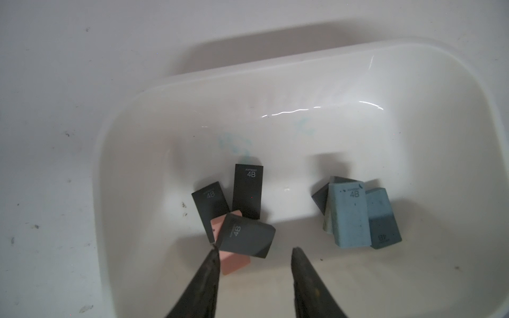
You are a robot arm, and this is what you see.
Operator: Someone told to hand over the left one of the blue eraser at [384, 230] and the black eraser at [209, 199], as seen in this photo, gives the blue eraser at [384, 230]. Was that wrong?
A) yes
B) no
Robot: A)
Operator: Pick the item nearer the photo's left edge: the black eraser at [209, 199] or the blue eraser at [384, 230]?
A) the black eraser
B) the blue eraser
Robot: A)
